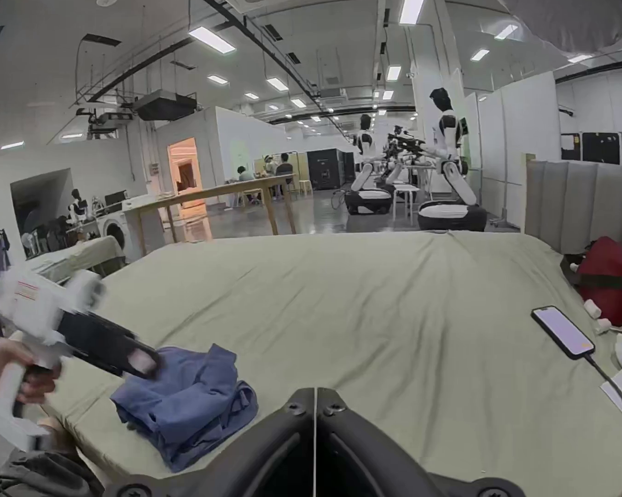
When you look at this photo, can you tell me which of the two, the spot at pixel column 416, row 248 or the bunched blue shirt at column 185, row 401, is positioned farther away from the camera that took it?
spot at pixel column 416, row 248
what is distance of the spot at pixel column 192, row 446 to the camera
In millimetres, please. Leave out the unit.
230
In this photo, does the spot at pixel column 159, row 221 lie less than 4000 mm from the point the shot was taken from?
Yes
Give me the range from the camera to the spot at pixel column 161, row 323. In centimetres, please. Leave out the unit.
55.8
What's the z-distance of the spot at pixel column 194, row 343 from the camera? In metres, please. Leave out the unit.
0.471
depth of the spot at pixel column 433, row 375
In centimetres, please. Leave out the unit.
32.9
